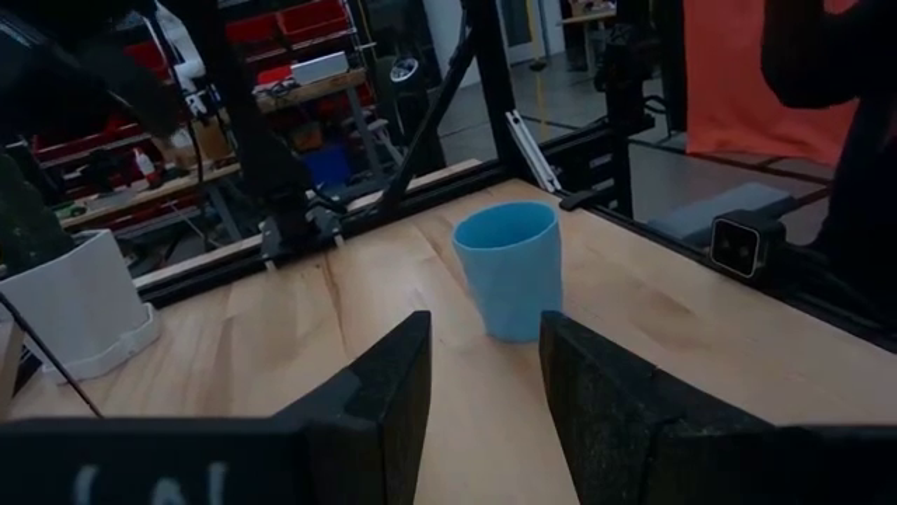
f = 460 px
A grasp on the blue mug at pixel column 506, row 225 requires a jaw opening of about 7.7 centimeters.
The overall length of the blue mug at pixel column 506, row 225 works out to 12.3 centimeters.
